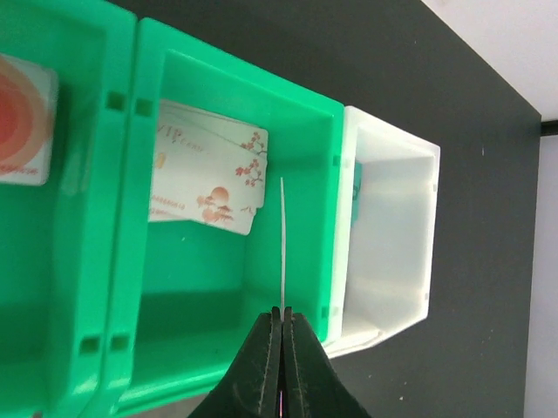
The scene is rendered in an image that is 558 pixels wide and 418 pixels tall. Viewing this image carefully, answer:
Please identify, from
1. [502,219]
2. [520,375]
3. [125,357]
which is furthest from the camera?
[520,375]

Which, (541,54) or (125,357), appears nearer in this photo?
(125,357)

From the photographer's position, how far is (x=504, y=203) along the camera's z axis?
600mm

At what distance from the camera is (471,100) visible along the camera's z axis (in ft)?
1.635

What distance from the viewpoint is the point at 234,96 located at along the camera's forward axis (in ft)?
0.584

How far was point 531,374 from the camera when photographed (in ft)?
2.502

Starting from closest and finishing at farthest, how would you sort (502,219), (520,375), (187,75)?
1. (187,75)
2. (502,219)
3. (520,375)

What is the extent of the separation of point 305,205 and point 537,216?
808 millimetres

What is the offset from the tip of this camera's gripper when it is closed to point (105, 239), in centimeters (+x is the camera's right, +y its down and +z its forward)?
(-6.3, -2.3, 2.6)

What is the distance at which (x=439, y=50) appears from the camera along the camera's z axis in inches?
17.13

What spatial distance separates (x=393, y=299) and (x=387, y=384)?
0.154m

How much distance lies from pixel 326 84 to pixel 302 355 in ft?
0.919

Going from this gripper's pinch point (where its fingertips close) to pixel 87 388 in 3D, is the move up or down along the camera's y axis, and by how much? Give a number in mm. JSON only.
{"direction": "down", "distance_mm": 30}

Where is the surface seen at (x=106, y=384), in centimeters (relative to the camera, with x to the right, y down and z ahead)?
(-6.3, 6.3, 12.3)

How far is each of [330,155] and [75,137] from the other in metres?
0.128

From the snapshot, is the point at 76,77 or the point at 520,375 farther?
the point at 520,375

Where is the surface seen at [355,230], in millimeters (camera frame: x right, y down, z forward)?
(71, 17, 323)

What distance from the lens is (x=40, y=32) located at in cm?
12.6

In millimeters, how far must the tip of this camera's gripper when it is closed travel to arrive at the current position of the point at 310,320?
108

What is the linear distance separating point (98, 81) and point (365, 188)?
0.243 meters

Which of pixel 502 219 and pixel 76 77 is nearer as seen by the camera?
pixel 76 77

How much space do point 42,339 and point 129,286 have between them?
8.7cm

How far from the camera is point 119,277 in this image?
0.411 feet

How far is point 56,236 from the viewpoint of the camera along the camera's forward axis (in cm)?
16.7

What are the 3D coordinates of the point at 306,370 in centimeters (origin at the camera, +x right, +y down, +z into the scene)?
(0.5, 2.8, 6.1)

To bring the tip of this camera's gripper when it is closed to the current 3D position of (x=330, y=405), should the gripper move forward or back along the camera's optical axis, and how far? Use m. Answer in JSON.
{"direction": "back", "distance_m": 0.045}

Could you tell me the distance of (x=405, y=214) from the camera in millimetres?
286
